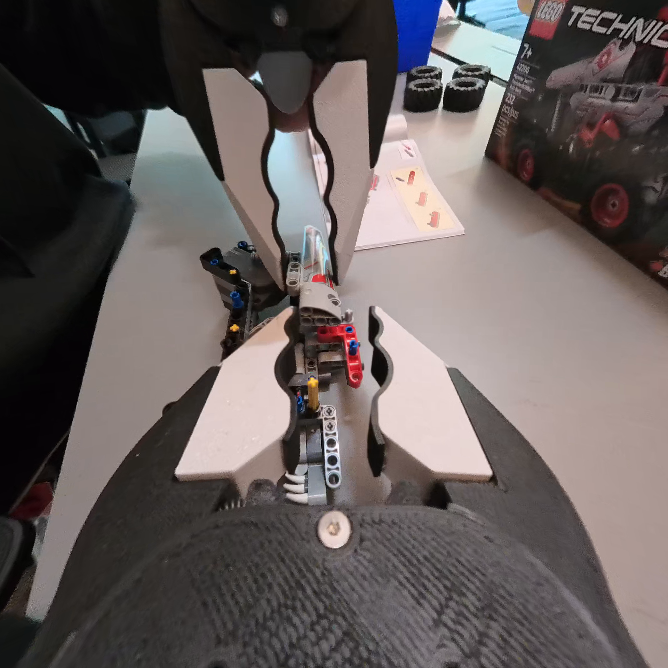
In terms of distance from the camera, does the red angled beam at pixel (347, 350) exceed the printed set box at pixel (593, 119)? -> no
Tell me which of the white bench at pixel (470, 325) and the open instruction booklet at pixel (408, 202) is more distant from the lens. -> the open instruction booklet
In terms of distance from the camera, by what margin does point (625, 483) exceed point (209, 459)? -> ~8.0 cm
